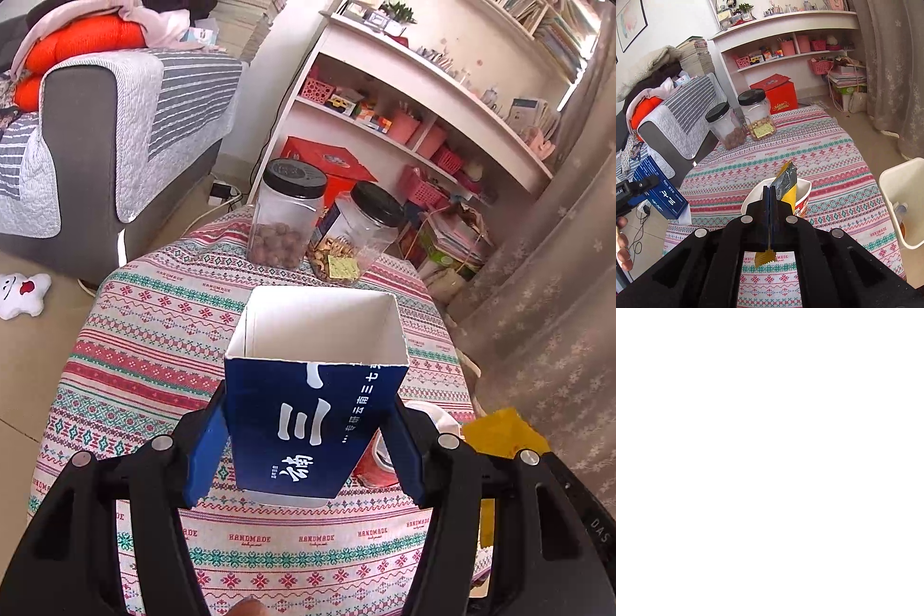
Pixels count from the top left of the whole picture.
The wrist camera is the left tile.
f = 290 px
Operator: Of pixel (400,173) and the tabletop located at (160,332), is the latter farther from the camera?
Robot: No.
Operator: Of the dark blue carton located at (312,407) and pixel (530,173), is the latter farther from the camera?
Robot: Yes.
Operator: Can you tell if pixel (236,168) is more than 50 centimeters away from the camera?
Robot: Yes.
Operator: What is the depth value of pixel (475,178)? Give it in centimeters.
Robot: Its depth is about 98.3 centimeters.
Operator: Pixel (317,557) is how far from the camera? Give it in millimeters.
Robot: Looks like 217 millimeters.
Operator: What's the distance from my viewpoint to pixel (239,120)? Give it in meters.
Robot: 0.980 meters.
